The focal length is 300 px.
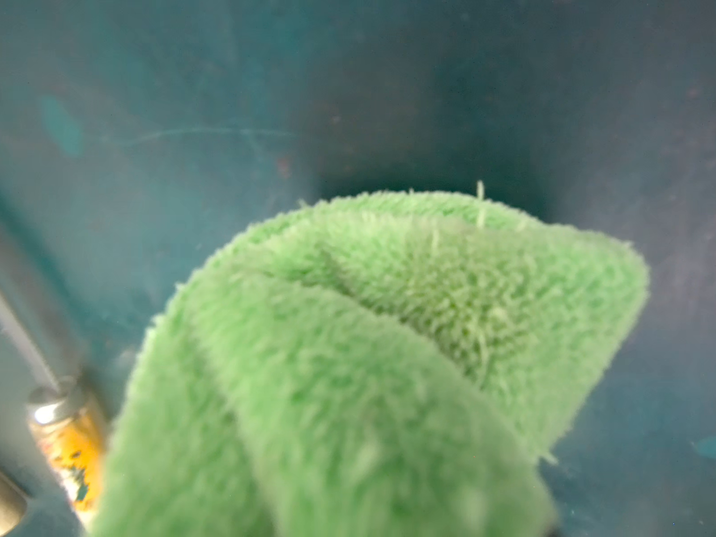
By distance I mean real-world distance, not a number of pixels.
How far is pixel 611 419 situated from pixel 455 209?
0.284 ft

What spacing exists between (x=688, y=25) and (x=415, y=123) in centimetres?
5.4

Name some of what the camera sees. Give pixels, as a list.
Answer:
- green rag (374, 349)

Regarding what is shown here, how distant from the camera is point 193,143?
0.09 metres

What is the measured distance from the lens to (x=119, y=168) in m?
0.10

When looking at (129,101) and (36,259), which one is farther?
(36,259)

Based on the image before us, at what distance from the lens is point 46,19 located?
85 mm

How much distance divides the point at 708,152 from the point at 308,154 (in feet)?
0.30

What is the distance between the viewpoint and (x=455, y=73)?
2.53 inches

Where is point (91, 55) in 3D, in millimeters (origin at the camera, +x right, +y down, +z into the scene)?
(-69, -52, 86)

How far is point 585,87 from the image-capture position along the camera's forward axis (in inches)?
2.31

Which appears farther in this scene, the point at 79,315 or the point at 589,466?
the point at 79,315

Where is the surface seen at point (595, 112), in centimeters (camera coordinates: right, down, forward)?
(5.2, -3.2, 6.0)

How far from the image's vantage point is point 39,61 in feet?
0.30

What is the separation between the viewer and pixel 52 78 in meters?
0.09

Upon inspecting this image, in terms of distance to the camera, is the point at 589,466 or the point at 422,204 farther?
the point at 589,466

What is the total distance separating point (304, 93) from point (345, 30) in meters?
0.02

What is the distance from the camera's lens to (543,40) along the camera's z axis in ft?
0.19
